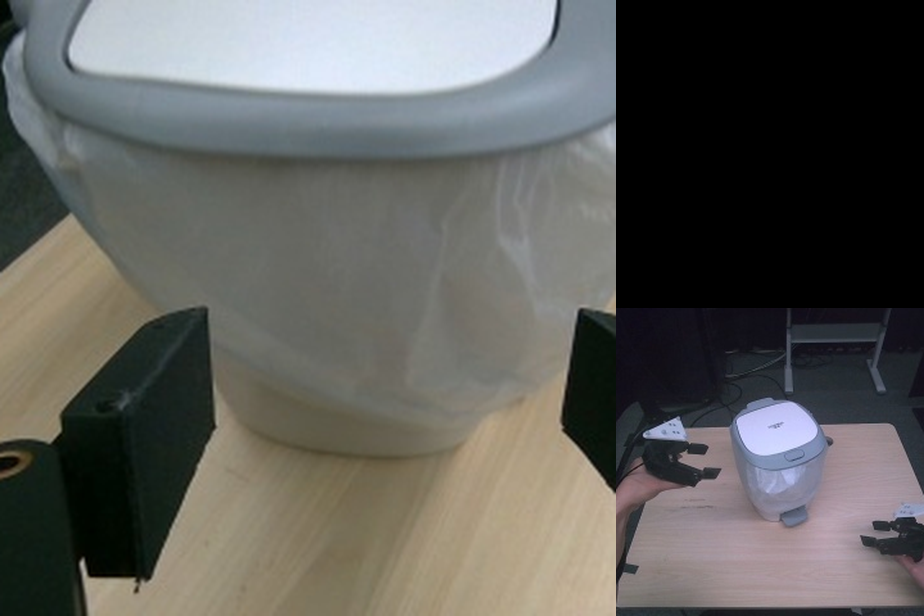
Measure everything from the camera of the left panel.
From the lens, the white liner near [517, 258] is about 162 mm away.
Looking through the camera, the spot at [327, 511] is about 327 mm away.
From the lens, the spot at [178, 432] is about 86 mm away.
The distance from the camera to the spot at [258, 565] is 313 mm.
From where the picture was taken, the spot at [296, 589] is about 304 mm away.
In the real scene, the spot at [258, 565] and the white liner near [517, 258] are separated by 237 mm, point to point.
